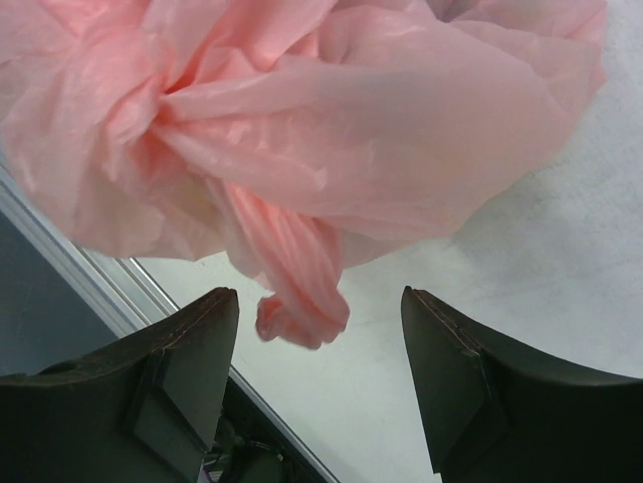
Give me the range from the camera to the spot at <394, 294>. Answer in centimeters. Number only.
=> 30.3
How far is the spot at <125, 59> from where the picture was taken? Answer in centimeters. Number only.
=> 9.4
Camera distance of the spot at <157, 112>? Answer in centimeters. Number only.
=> 9.8
